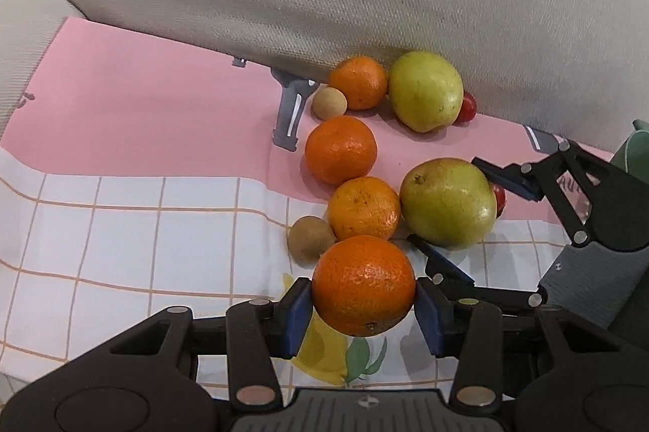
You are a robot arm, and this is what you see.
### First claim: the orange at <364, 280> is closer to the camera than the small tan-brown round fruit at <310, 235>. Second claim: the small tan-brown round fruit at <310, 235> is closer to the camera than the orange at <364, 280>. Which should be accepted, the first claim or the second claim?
The first claim.

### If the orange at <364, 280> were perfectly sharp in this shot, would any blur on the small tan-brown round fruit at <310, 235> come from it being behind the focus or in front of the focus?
Behind the focus.

